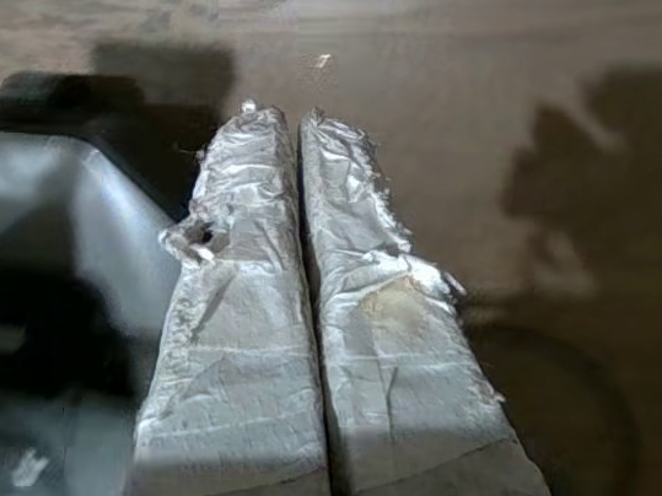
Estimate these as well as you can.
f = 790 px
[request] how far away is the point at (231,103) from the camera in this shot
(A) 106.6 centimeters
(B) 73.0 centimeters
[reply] B
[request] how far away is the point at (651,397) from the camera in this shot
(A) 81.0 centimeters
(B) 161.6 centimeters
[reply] A
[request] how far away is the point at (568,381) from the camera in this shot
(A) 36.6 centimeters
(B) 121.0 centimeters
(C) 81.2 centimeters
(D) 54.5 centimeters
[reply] C
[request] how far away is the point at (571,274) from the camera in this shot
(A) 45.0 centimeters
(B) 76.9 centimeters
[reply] B
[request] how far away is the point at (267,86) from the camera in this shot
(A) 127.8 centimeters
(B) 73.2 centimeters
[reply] B
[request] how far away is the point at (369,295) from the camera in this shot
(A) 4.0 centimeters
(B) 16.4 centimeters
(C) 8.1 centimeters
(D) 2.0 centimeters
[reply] C
